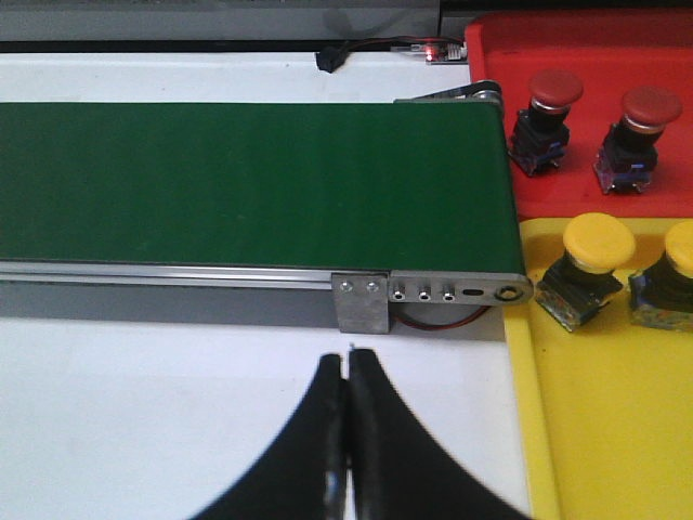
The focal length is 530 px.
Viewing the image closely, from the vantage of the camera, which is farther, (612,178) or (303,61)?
(303,61)

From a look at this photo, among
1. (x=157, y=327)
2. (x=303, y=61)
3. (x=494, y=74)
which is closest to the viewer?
(x=157, y=327)

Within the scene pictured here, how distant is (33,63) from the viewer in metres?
0.579

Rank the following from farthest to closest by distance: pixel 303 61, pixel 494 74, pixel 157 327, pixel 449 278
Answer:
1. pixel 303 61
2. pixel 494 74
3. pixel 157 327
4. pixel 449 278

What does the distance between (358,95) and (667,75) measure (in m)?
0.286

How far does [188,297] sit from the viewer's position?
0.388 meters

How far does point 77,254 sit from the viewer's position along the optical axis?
326mm

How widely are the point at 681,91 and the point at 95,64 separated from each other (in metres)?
0.575

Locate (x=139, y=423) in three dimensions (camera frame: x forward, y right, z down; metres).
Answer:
(0.335, -0.127, 0.109)

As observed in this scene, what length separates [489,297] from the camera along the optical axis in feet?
1.008

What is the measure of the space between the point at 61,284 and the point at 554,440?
313 mm

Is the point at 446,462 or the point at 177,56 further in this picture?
the point at 177,56

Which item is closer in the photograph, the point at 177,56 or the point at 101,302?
the point at 101,302

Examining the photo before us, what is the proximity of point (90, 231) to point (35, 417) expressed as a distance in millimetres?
124

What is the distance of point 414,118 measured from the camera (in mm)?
379

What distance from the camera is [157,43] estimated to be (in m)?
0.578

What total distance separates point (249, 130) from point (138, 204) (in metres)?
0.093

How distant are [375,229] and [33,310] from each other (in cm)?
26.0

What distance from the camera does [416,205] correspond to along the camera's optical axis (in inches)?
13.07

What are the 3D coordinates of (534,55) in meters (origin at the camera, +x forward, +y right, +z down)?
(0.524, 0.187, -0.187)

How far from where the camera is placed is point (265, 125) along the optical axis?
0.385 meters

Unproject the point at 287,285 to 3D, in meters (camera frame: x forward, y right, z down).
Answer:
(0.318, -0.033, 0.023)

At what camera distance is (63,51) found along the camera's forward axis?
589 millimetres
